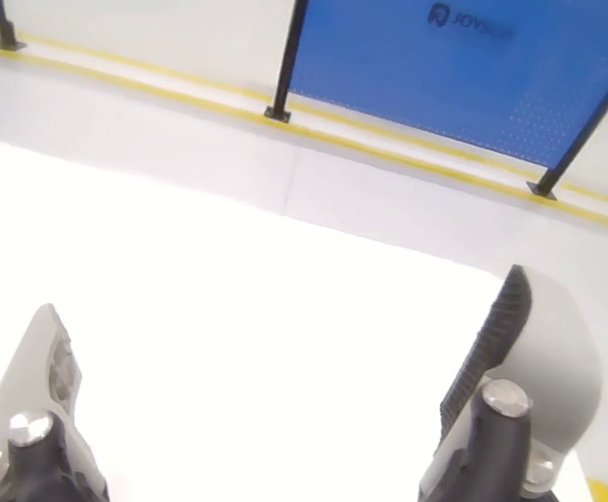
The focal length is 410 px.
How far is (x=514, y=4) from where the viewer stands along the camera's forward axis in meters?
1.754

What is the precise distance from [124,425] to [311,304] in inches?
6.94

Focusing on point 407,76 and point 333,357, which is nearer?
point 333,357

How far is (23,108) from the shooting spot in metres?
1.667

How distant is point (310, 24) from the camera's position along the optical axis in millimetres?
1884

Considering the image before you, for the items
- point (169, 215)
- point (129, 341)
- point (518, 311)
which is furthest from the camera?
point (169, 215)

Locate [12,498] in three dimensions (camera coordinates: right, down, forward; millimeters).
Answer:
(-56, 47, 70)

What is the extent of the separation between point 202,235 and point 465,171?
203.0cm

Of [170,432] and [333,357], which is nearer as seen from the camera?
[170,432]

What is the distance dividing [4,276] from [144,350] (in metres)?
0.129

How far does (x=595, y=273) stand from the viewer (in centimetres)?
179.5

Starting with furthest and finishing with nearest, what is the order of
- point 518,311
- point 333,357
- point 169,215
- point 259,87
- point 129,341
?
1. point 259,87
2. point 169,215
3. point 333,357
4. point 129,341
5. point 518,311

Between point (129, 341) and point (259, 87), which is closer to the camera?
point (129, 341)

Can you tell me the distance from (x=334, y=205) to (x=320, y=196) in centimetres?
7.3

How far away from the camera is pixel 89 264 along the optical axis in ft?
1.079

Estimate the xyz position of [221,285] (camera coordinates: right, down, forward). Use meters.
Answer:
(-0.071, 0.030, 0.349)

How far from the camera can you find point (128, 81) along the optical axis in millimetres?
2031

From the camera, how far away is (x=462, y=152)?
2169mm

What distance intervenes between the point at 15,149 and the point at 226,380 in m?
0.355

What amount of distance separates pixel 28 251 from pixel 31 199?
0.244ft

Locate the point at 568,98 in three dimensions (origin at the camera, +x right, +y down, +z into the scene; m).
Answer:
(1.204, -0.696, 1.953)

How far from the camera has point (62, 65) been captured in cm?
201.8

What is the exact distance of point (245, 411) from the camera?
265 millimetres
